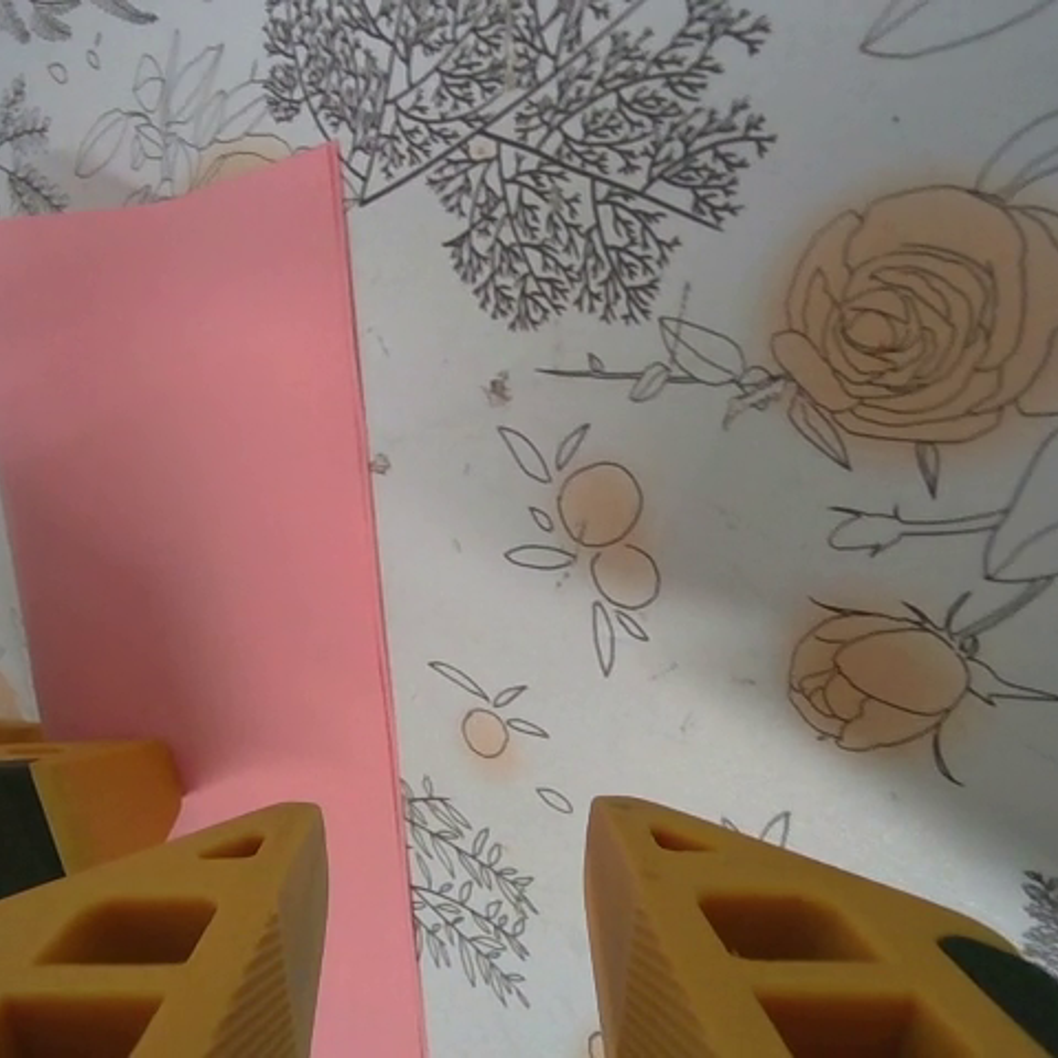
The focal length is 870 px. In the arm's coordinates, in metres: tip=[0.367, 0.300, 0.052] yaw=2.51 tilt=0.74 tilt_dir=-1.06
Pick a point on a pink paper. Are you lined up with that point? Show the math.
Pink paper: at (173, 386)
Where the gripper would land if lowered vertically: (618, 738)
Gap right in the picture ≈ -0.091 m
Gap up in the picture ≈ 0.048 m
Picture right, in the arm's axes = (cos(yaw), sin(yaw)) = (cos(2.51), sin(2.51)) = (-0.807, 0.590)
Picture up, in the arm's axes = (-sin(yaw), cos(yaw)) = (-0.590, -0.807)
Move = gap right × picture right + gap up × picture up = -0.091 × (-0.807, 0.590) + 0.048 × (-0.590, -0.807) = (0.045, -0.092) m
Goal = tip + move = (0.367, 0.300) + (0.045, -0.092) = (0.412, 0.208) m
Length of the move = √(0.045² + (-0.092)²) = 0.102 m
Lined up (within 0.02 m)? 0.102 ≥ 0.02, so no
